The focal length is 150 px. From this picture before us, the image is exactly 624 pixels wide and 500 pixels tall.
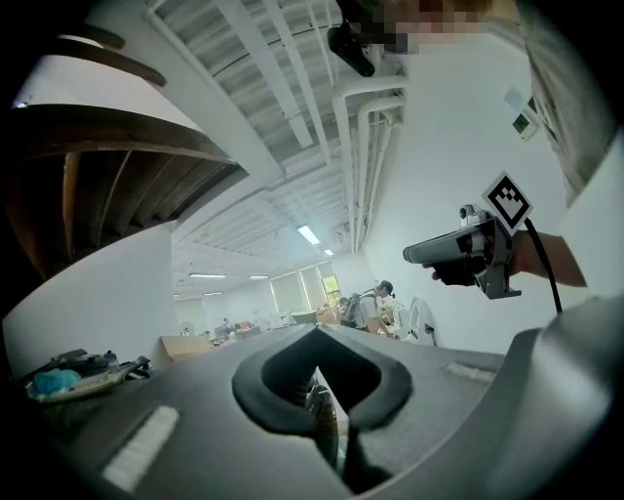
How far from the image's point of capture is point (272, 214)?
206.7cm

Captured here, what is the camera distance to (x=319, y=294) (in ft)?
15.940

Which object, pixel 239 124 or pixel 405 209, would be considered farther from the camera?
pixel 405 209

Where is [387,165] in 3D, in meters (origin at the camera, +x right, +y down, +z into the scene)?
(0.870, -1.001, 1.467)

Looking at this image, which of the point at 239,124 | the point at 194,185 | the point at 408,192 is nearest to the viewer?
the point at 239,124

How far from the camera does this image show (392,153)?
124.4 cm

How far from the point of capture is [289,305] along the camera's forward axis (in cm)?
488.2

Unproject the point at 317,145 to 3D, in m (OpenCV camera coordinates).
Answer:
(0.040, -0.922, 1.127)

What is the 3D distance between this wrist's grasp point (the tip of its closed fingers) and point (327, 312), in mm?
5282

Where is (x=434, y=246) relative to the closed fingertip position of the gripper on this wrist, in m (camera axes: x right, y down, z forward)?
(0.149, -0.060, 0.049)

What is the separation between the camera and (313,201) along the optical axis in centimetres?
233.1

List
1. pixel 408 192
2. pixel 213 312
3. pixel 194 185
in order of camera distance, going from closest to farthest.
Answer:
pixel 194 185 → pixel 408 192 → pixel 213 312

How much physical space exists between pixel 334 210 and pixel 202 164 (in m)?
2.317

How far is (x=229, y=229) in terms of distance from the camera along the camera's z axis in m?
2.385

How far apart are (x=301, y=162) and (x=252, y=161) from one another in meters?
0.464

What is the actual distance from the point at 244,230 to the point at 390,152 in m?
2.558

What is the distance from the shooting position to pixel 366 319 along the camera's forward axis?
1.933m

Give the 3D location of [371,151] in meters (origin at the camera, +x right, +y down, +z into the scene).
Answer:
(0.616, -1.037, 1.303)

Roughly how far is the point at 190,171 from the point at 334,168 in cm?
153.5

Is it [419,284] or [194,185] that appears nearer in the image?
[194,185]

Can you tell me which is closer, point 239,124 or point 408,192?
point 239,124

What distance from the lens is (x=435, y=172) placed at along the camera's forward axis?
0.769 m

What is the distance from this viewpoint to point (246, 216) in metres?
2.202

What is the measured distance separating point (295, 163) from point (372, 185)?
0.984 meters

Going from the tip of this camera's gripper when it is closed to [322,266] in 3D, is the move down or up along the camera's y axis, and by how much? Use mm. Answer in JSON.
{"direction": "down", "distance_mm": 461}

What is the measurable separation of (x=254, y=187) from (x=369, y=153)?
126.2 cm

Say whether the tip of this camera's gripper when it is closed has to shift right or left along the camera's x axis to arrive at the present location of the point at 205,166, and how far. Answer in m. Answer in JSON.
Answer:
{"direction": "left", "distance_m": 0.882}
